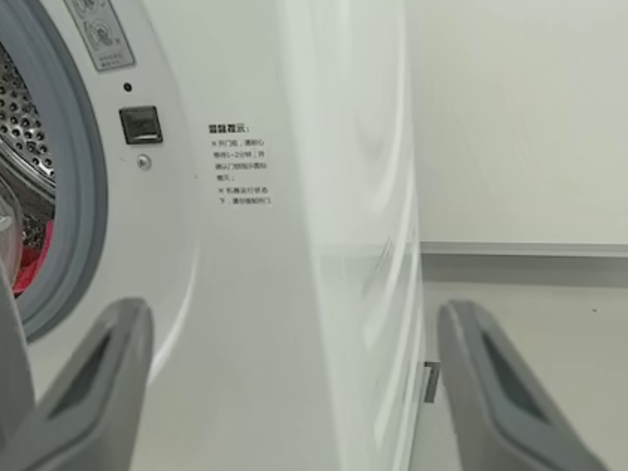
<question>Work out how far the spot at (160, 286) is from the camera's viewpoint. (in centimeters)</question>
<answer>44.0 cm</answer>
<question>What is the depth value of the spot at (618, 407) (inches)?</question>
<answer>32.1 in</answer>
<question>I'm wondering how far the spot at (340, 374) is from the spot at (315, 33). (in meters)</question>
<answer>0.196 m</answer>
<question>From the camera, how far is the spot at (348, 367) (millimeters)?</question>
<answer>460 mm</answer>
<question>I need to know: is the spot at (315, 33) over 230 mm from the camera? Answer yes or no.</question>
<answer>yes</answer>
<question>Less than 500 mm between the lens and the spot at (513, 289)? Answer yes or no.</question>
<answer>no</answer>
